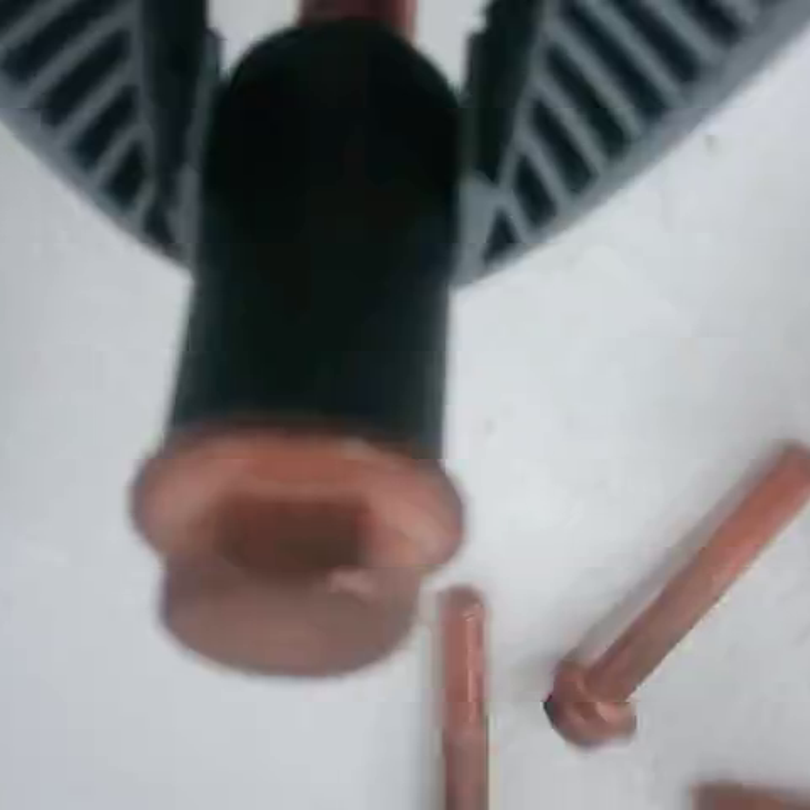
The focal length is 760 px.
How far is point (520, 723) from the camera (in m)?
0.23
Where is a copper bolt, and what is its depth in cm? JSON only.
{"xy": [463, 606], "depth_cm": 25.0}
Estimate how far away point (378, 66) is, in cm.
11.5
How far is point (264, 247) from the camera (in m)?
0.10
